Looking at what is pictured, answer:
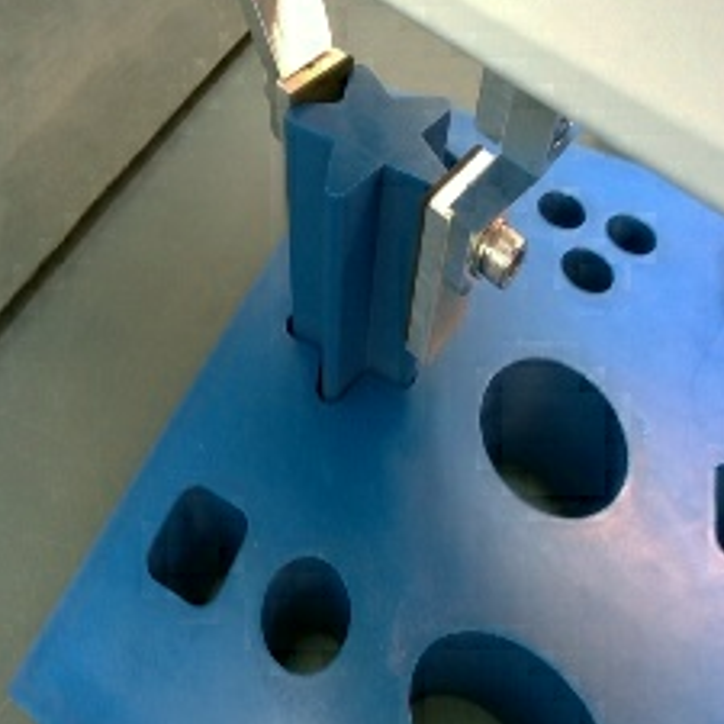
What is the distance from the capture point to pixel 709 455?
0.149 m

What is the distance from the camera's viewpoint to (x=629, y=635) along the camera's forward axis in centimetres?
12.4

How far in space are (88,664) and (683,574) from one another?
0.488ft

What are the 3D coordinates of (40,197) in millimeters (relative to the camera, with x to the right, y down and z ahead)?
(-164, -63, 247)

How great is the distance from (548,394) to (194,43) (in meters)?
0.288

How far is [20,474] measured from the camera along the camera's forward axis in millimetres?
193

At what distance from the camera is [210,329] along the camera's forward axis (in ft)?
0.763

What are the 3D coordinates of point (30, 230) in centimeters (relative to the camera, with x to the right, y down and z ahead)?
(-16.5, -4.9, 24.2)

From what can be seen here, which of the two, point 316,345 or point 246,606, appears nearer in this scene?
point 246,606

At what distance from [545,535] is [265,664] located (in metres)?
0.076

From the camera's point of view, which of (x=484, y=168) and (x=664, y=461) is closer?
(x=484, y=168)

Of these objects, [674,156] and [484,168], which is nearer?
[674,156]

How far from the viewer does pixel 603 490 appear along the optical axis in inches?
6.41

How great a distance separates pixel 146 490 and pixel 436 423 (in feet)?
0.278

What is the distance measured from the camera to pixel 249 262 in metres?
0.255

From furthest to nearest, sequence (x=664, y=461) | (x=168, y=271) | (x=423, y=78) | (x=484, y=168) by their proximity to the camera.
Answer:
(x=423, y=78), (x=168, y=271), (x=664, y=461), (x=484, y=168)

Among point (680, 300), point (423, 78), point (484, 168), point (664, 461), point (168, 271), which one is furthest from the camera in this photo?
point (423, 78)

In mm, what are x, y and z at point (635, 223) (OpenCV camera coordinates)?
(107, -41, 202)

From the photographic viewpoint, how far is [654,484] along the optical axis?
0.473ft

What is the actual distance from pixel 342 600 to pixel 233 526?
3.6 cm

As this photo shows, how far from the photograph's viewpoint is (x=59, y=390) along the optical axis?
21.3cm

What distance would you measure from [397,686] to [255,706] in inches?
1.28

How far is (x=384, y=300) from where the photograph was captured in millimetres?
135
